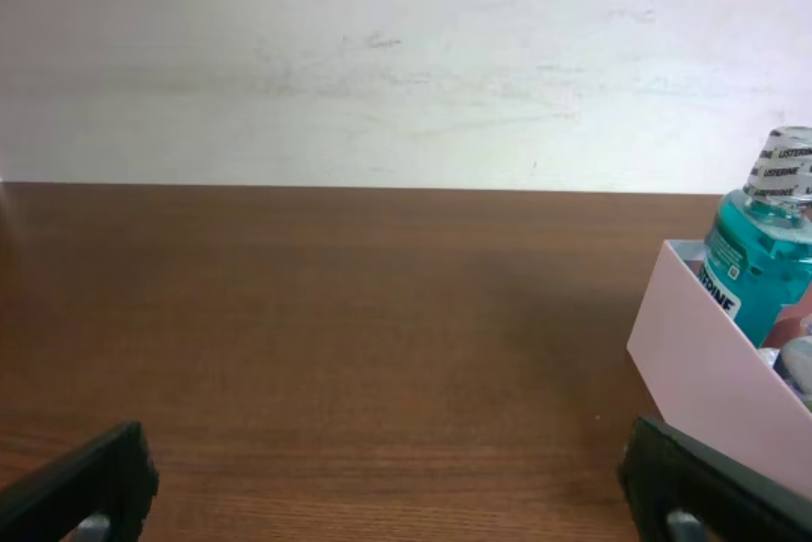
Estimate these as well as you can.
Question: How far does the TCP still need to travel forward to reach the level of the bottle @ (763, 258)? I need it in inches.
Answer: 5.8 inches

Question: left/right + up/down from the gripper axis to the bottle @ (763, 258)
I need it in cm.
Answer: right 18.3 centimeters; down 2.6 centimeters

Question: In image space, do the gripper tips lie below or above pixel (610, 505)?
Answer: above

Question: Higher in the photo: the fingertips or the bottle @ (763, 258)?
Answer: the bottle @ (763, 258)

